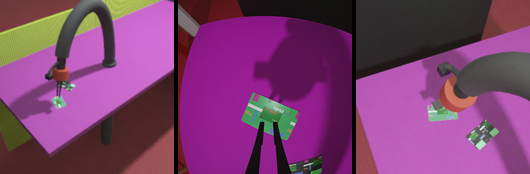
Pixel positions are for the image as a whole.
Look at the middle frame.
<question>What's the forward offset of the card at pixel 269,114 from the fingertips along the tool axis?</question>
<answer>about 35 millimetres</answer>
